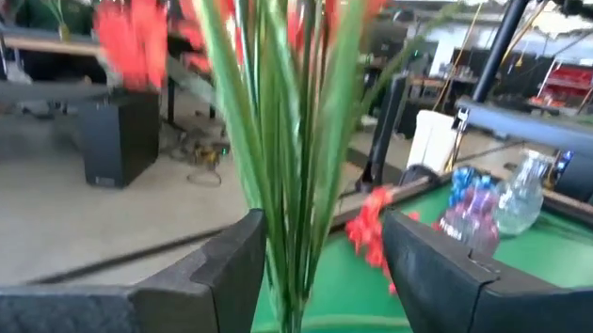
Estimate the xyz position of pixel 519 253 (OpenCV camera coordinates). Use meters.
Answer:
(0.332, 0.130, 0.446)

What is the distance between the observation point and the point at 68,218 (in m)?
1.712

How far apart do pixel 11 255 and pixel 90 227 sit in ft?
1.094

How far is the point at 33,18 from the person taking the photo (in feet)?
7.223

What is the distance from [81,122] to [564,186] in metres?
2.370

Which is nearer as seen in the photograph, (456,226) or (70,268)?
(456,226)

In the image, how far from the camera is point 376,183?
2.703 meters

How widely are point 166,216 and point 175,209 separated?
0.327 feet

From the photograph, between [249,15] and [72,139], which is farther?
[72,139]

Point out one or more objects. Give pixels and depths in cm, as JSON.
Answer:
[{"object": "stems", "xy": [296, 185], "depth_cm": 11.4}]

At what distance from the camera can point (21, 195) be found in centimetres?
184.7

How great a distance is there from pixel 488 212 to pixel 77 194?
230.2 cm

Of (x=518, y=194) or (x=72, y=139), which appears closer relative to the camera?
(x=518, y=194)

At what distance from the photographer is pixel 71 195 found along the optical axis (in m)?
1.927

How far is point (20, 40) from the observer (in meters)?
1.921

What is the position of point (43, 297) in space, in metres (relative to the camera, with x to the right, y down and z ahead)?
(-0.029, 0.015, 0.035)

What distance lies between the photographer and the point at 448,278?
6.6 cm

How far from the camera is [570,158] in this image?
0.829 m
